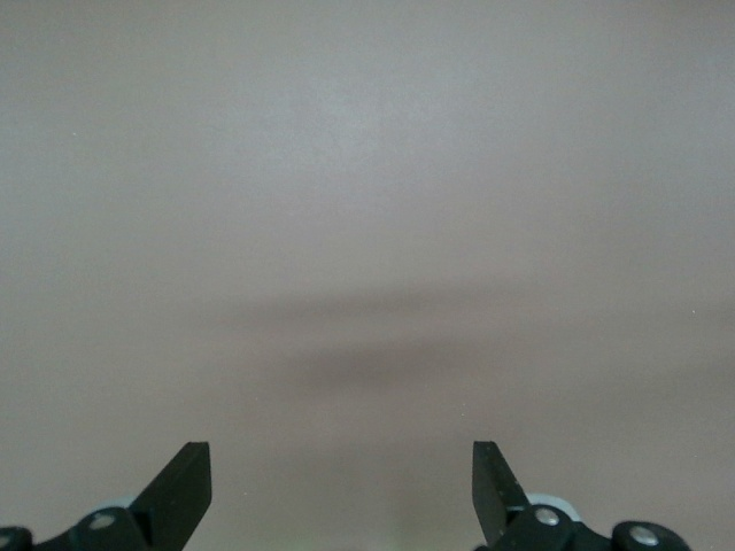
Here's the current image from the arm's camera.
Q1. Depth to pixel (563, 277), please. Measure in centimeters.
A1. ~59.2 cm.

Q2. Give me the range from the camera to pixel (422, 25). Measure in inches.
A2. ~20.8 in.

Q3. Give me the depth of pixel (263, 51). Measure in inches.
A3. ~20.9 in.

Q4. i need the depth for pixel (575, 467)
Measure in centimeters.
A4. ~64.9 cm.

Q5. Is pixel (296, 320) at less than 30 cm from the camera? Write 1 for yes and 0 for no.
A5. 0

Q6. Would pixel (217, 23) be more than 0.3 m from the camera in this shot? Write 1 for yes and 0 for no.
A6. 1

